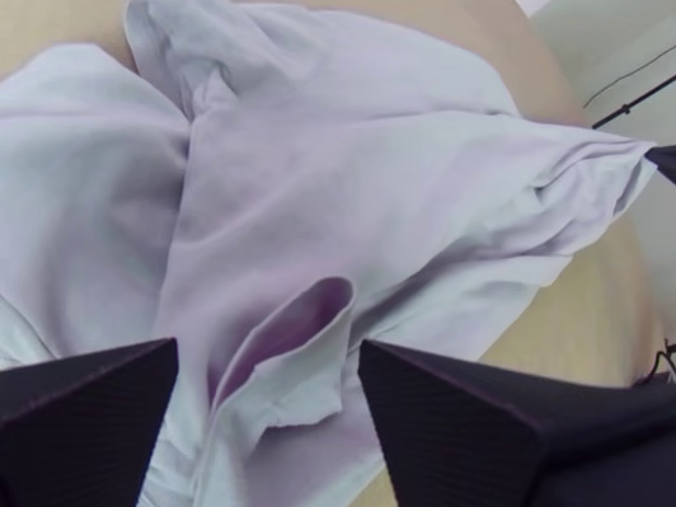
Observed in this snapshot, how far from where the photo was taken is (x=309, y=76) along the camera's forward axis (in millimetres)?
249

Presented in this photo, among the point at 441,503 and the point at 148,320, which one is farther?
the point at 148,320

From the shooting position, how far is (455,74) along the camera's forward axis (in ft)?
1.16

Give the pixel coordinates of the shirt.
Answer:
(297, 376)

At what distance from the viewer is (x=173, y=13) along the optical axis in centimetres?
19.6

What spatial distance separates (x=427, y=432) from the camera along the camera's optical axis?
0.08 meters

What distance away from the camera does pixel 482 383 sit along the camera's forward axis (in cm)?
6.5

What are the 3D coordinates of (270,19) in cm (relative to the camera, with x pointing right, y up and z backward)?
(-3.8, 14.5, -24.2)

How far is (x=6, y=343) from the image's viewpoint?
0.414 ft

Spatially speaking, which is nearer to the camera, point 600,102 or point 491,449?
point 491,449

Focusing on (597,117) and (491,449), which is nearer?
(491,449)

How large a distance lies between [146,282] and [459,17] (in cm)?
48.7

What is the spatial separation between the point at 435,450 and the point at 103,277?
14.2cm

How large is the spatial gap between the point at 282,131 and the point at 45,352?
0.15 m

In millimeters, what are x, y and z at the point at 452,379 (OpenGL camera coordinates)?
(19, -21, -69)

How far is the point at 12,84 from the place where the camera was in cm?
14.7

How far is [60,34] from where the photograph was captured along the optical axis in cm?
17.8

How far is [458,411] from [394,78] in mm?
279
